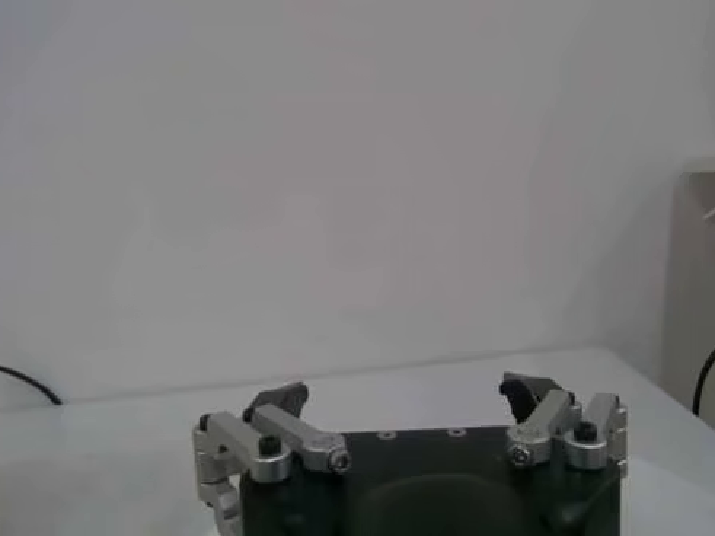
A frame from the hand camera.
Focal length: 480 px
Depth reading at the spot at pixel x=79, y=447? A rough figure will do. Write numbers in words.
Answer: Five hundred twenty-four millimetres
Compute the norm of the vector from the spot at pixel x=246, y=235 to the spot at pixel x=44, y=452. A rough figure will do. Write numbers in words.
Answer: Three hundred twenty-two millimetres
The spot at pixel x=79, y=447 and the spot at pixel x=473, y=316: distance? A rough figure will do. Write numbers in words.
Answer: Four hundred seventy-six millimetres
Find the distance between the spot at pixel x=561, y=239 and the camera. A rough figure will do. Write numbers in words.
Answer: Five hundred eighty-four millimetres
